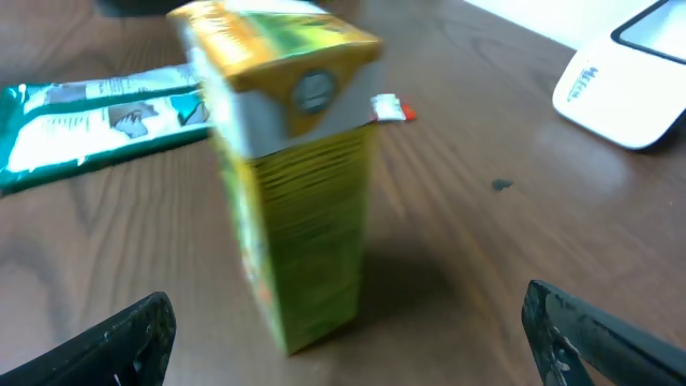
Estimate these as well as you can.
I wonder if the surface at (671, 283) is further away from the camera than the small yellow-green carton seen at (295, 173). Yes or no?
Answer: yes
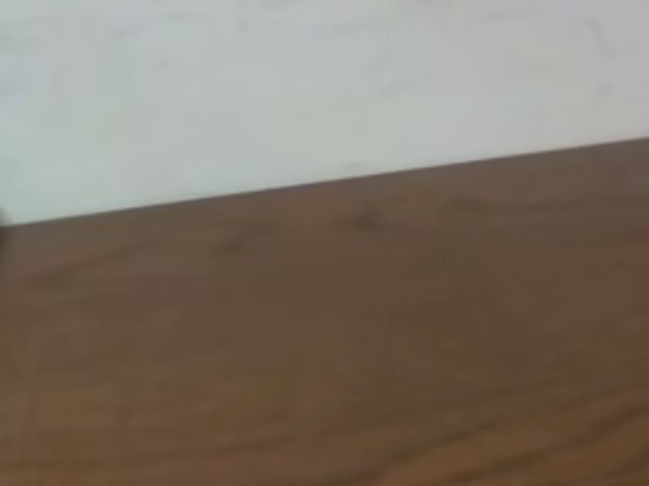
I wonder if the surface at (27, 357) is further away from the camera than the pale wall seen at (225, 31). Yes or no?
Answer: no
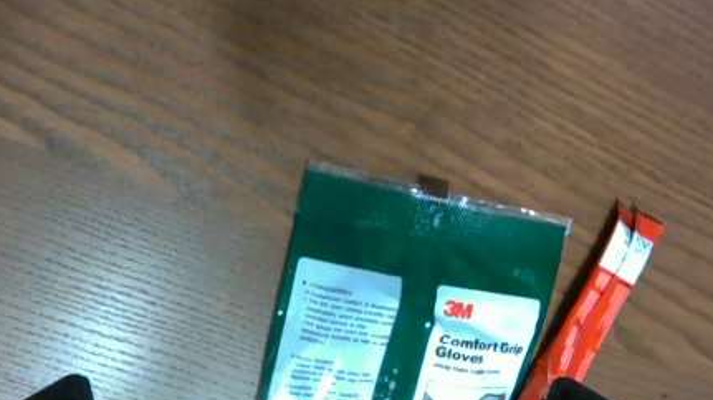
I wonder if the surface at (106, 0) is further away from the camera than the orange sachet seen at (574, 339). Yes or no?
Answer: no
